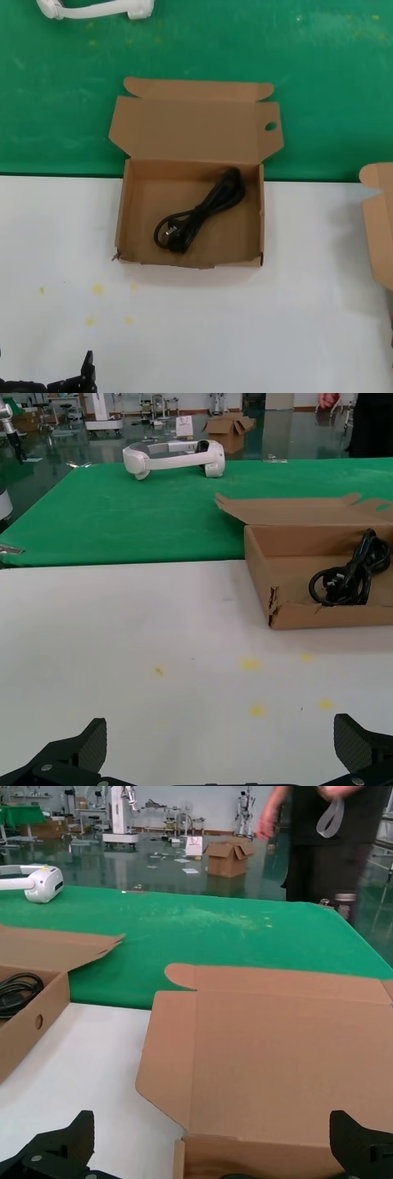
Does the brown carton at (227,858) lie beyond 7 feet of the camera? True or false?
true

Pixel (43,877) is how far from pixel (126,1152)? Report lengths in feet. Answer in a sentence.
The direct distance between pixel (126,1152) and pixel (43,877) works out to 2.4 feet.

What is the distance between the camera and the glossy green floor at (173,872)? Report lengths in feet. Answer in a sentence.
The depth of the glossy green floor at (173,872) is 12.6 feet.

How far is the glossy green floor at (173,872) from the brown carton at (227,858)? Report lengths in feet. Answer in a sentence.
The segment joining the glossy green floor at (173,872) and the brown carton at (227,858) has a length of 2.4 feet.

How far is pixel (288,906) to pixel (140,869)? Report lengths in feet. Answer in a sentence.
The segment joining pixel (288,906) and pixel (140,869) has a length of 11.0 feet.

